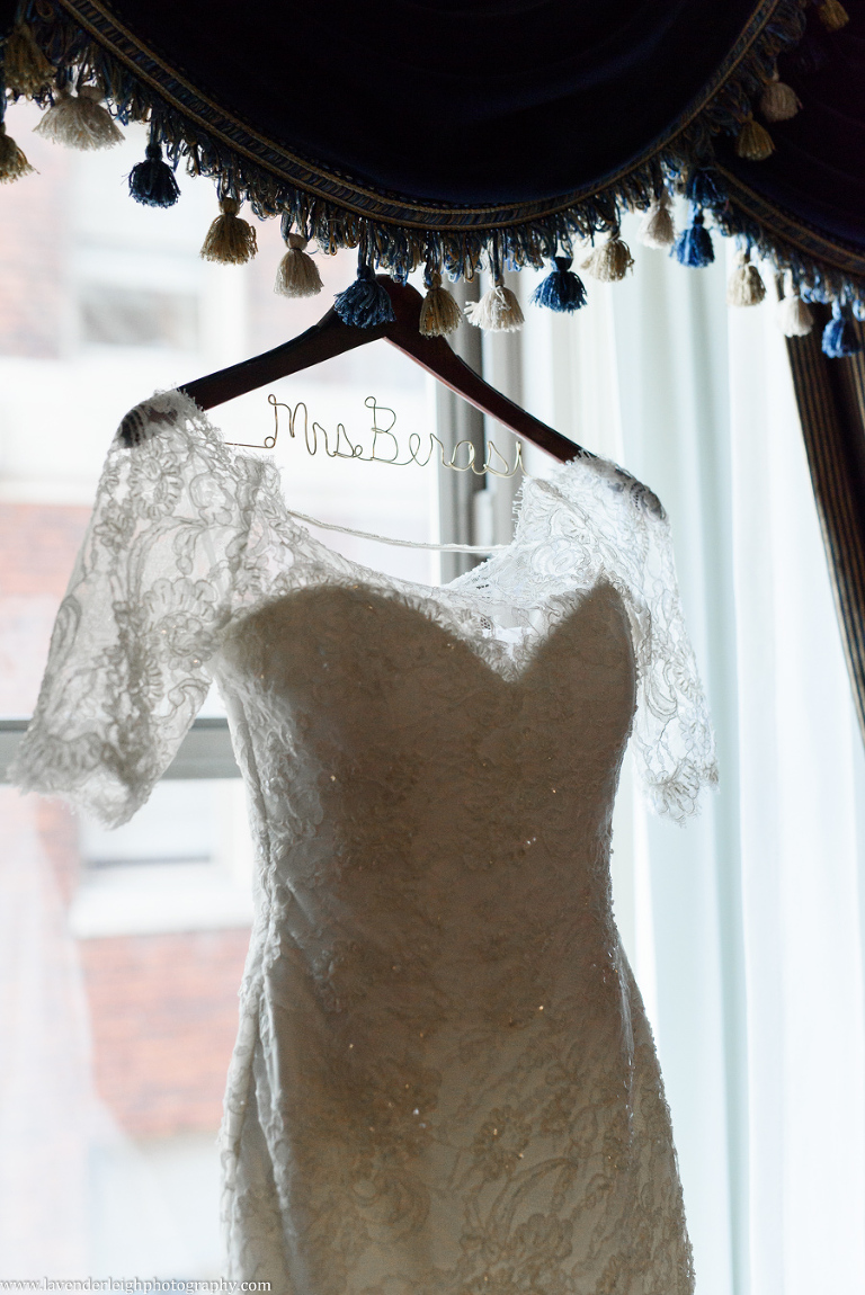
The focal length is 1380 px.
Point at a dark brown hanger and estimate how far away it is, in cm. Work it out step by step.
Position in the image: (404, 341)
Endpoints: (187, 383), (587, 449)
Size in pixels = √((587 - 187)² + (449 - 383)²) = 405 px
Physical size ≈ 32.9 cm
Distance = focal length × physical size / size in pixels = 1380 × 32.9 / 405 = 112.1 cm
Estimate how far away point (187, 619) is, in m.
0.99
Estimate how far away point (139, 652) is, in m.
0.97
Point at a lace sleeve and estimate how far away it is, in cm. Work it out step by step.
Position in the image: (139, 610)
Endpoints: (80, 804), (193, 404)
Size in pixels = √((193 - 80)² + (804 - 404)²) = 416 px
Physical size ≈ 29.5 cm
Distance = focal length × physical size / size in pixels = 1380 × 29.5 / 416 = 97.9 cm
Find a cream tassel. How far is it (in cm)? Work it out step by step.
Position in the image: (79, 122)
Endpoints: (43, 115), (122, 132)
Size in pixels = √((122 - 43)² + (132 - 115)²) = 81 px
Physical size ≈ 5.9 cm
Distance = focal length × physical size / size in pixels = 1380 × 5.9 / 81 = 100.5 cm
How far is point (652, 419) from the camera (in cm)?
166.8
